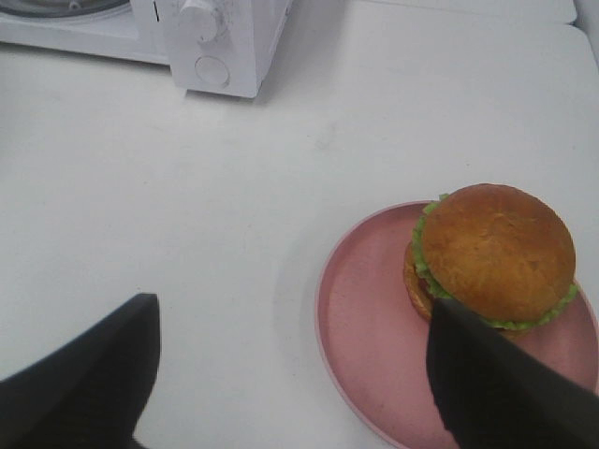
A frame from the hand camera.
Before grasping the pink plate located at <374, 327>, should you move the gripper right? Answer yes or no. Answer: Yes
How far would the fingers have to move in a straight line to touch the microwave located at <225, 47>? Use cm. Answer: 39.9 cm from the fingertips.
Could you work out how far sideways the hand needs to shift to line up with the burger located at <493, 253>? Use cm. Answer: Something like 12.7 cm right.
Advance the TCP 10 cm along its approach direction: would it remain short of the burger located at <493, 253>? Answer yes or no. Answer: Yes
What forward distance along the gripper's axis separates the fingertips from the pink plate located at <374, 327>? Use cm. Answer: 20.6 cm.
